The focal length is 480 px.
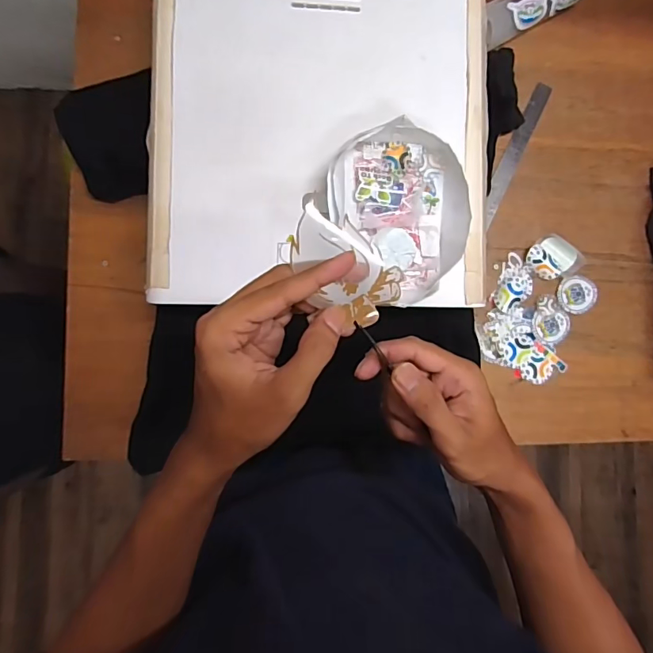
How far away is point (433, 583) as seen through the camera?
362 mm

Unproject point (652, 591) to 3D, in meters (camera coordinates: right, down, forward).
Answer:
(1.053, 0.850, 1.541)

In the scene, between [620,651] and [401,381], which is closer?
[401,381]

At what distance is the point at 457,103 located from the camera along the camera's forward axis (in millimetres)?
562

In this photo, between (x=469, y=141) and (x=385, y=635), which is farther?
(x=469, y=141)

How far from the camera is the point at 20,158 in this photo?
59.92 inches

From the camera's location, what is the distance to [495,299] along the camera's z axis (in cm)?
72.9

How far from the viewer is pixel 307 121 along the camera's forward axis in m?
0.566

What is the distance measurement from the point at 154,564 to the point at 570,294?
681 mm

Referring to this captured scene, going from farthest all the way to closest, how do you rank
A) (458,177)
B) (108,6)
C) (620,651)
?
1. (108,6)
2. (458,177)
3. (620,651)

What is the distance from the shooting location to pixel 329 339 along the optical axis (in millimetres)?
285

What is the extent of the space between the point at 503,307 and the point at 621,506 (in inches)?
48.97

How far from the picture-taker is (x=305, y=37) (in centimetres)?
56.1

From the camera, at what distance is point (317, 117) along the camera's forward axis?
22.24 inches

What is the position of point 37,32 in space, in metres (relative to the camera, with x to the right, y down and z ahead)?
(-0.930, -0.953, 1.534)

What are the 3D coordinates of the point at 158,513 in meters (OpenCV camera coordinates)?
(-0.103, 0.116, 0.308)

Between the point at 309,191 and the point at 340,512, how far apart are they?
0.349 meters

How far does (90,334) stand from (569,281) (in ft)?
2.402

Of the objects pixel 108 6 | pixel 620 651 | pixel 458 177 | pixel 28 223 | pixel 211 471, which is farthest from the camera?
pixel 28 223

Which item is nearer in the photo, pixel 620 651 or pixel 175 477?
pixel 175 477

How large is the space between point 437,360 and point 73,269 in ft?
1.893

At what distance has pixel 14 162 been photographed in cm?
151.6

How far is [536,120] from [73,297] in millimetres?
763
